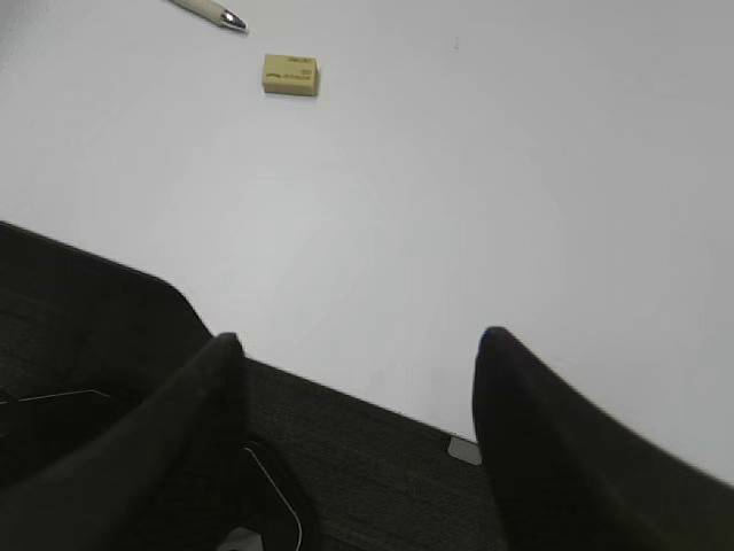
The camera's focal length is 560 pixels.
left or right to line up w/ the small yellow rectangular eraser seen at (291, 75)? Left.
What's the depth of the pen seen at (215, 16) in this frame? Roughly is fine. ~14 inches.
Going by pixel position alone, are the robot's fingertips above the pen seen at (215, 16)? No.
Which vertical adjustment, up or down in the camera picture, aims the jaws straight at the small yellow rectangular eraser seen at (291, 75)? Up.
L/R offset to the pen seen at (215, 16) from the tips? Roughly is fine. Left: 4 inches.
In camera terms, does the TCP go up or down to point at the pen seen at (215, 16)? Up.
